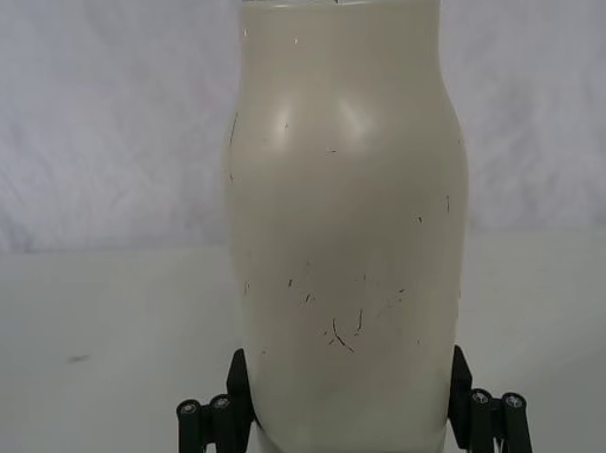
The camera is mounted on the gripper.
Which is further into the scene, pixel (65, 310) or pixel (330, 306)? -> pixel (65, 310)
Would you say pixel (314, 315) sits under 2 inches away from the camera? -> no
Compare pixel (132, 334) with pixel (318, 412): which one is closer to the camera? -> pixel (318, 412)
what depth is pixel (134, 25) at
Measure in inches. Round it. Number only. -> 18
